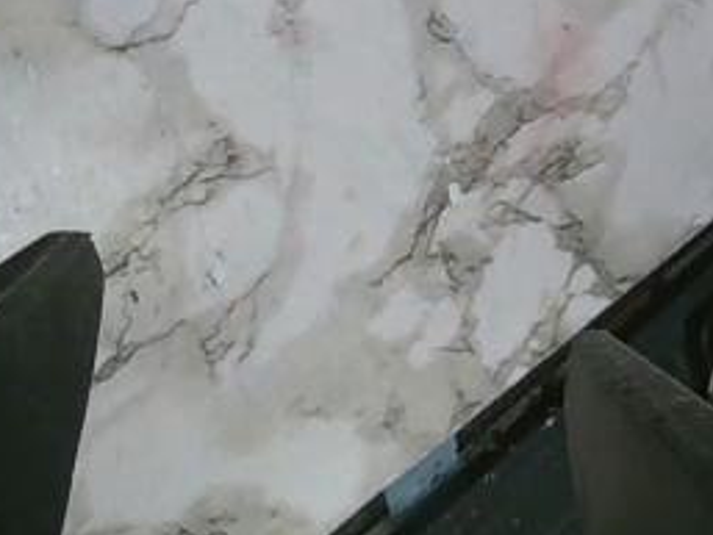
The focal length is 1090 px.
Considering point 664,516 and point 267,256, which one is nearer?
point 664,516

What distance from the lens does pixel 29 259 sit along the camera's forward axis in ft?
0.459

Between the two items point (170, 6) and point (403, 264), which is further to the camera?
point (403, 264)

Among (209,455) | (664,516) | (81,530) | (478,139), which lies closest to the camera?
(664,516)

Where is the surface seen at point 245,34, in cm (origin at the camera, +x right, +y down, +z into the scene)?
(-2.8, -5.9, 27.4)

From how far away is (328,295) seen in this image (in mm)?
303

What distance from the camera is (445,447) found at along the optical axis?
1.141 feet

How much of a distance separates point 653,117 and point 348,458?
19.5cm

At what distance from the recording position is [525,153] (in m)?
0.363

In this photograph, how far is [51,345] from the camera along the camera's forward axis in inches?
5.14

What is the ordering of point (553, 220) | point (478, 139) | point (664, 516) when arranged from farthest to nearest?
point (553, 220)
point (478, 139)
point (664, 516)

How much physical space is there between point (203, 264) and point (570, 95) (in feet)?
0.548

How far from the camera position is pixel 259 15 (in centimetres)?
27.6

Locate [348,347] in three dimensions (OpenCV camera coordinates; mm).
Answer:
(-2, 23, 310)

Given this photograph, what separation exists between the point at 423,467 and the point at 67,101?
16.5 centimetres

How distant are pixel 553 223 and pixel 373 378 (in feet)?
0.326

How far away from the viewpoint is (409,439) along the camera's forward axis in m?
0.334

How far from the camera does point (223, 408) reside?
0.280 meters

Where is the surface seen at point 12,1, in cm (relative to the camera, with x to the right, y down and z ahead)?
(-7.3, -5.6, 22.8)

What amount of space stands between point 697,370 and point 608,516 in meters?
0.351

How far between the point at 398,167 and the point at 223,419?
0.091m

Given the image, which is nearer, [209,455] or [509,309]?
[209,455]

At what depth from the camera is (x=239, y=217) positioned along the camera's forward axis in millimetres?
278
